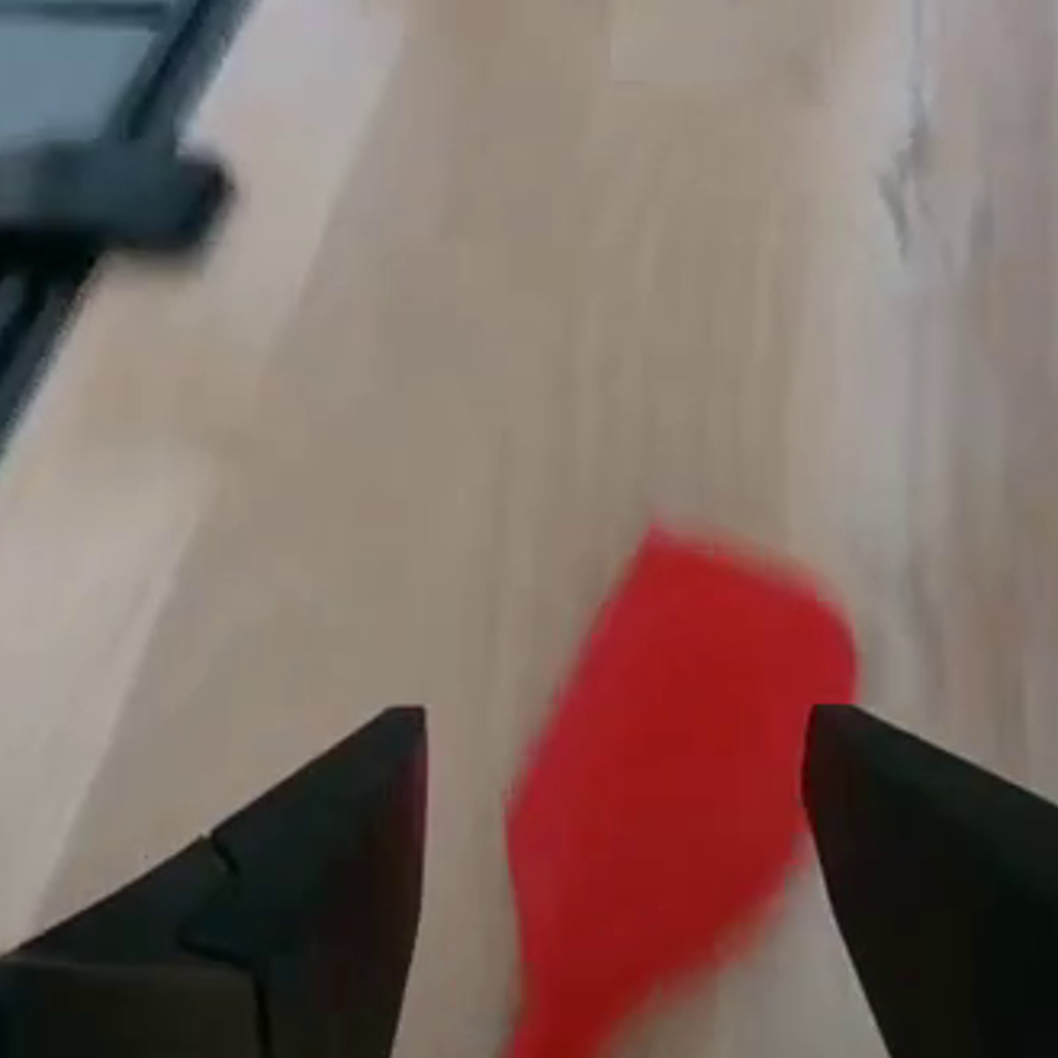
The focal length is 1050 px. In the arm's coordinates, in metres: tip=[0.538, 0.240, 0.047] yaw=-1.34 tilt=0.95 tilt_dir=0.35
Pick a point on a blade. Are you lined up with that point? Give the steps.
Blade: at (686, 757)
Spot straight below the gripper: (633, 844)
Offset right in the image ~ 0.008 m
Offset up in the image ~ 0.012 m
Image right, in the arm's axes = (cos(yaw), sin(yaw)) = (cos(-1.34), sin(-1.34)) = (0.229, -0.973)
Image up, in the arm's axes = (-sin(yaw), cos(yaw)) = (0.973, 0.229)
Move = offset right * image right + offset up * image up = 0.008 * (0.229, -0.973) + 0.012 * (0.973, 0.229) = (0.014, -0.005) m
Goal = tip + move = (0.538, 0.240) + (0.014, -0.005) = (0.552, 0.235) m
Distance to move = sqrt(0.014**2 + (-0.005)**2) = 0.015 m
Lined up (within 0.02 m)? 0.015 < 0.02, so yes
